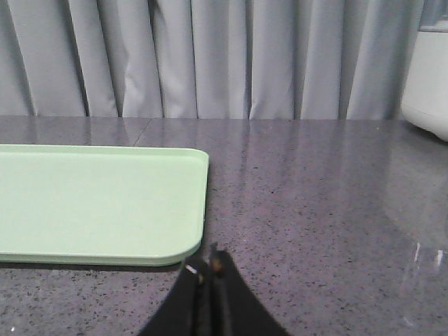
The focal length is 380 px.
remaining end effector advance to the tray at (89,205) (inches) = 10.0
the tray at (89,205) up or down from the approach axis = down
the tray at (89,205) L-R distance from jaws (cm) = left: 11.7
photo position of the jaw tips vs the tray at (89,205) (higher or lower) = lower
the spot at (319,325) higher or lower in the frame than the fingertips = lower
